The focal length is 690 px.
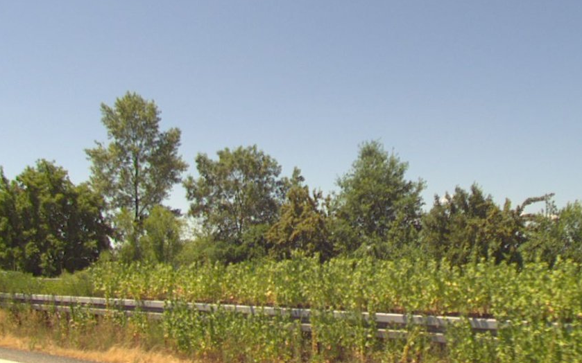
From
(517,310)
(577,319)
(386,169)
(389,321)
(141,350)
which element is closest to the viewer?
(577,319)

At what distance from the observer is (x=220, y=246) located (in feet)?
137

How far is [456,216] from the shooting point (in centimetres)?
3222

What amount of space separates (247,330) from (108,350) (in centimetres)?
282

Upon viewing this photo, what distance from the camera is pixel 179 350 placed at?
10.7 m

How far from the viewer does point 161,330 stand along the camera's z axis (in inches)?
430

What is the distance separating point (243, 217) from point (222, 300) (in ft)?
109

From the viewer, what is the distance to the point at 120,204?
2239 inches

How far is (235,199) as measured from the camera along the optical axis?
49.6 m

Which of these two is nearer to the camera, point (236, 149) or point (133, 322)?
point (133, 322)

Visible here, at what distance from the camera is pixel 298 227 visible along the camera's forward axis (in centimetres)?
3709

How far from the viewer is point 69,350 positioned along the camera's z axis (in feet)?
36.5

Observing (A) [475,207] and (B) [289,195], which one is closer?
(A) [475,207]

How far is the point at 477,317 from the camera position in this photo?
25.9ft

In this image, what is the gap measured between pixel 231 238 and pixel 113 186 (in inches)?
793

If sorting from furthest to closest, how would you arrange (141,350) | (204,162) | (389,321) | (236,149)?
(236,149) > (204,162) > (141,350) > (389,321)

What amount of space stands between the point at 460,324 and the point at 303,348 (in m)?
2.37

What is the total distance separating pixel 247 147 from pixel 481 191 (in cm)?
1767

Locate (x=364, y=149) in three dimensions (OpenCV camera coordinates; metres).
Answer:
(4.10, -1.70, 39.36)

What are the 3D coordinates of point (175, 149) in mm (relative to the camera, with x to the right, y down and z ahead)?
(-9703, -2548, 58227)

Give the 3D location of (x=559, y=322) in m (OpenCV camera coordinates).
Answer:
(2.77, 1.41, 7.09)

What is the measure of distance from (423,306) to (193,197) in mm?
36065

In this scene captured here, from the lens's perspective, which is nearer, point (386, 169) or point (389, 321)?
point (389, 321)
